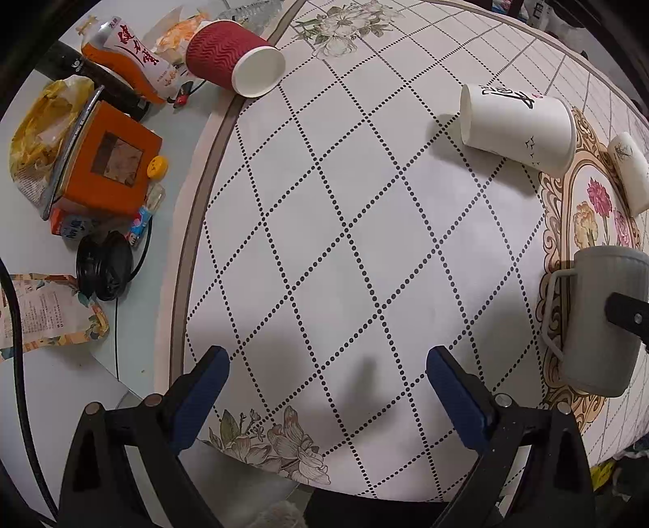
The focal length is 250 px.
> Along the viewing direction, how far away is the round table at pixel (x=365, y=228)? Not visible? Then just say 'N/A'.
It's roughly 17.6 centimetres from the lens.
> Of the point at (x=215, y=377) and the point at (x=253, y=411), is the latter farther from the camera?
yes
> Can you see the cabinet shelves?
no
